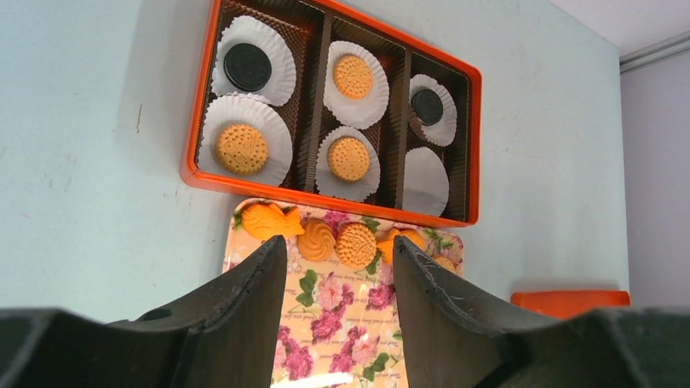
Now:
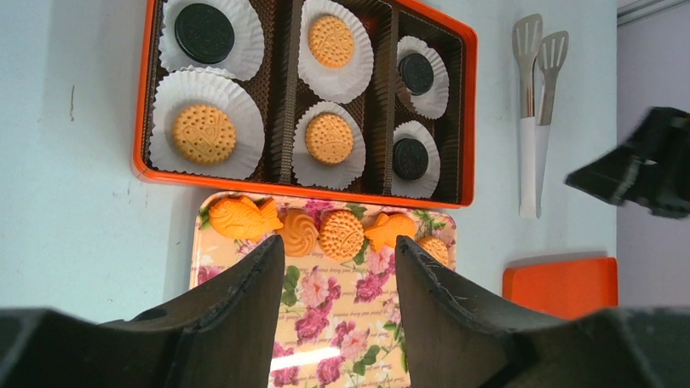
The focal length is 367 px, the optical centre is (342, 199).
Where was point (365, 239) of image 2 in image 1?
[378, 250]
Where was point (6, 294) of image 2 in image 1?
[73, 271]
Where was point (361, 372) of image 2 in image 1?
[370, 378]
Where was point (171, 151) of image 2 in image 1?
[214, 161]
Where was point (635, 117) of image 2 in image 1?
[643, 156]
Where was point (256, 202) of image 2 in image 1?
[283, 209]
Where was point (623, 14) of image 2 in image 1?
[626, 61]
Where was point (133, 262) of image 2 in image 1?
[175, 254]
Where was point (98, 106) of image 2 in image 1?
[158, 121]
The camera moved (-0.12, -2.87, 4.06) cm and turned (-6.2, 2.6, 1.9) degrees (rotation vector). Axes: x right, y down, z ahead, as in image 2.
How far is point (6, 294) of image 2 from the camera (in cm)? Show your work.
Match in image 1: (73, 271)
Lens distortion: small
With the camera's turn undone = (73, 271) rotated by (6.2, -2.6, -1.9) degrees = (53, 241)
Disparity in y = 241 - 294 = -53 px
Pixels from centre = 241 - 199 = 42 px
Depth = (focal length * move down - pixels from centre * move ahead) / disparity = (367 * (-2.87) - 42 * 4.06) / (-53) = (-1053.29 - 170.52) / (-53) = -1223.81 / (-53) = 23.1 cm
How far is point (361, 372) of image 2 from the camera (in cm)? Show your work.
Match in image 1: (370, 378)
Lens distortion: small
With the camera's turn undone = (370, 378) rotated by (6.2, -2.6, -1.9) degrees = (357, 330)
Disparity in y = 330 - 372 = -42 px
Pixels from centre = 330 - 199 = 131 px
Depth = (focal length * move down - pixels from centre * move ahead) / disparity = (367 * (-2.87) - 131 * 4.06) / (-42) = (-1053.29 - 531.86) / (-42) = -1585.15 / (-42) = 37.7 cm
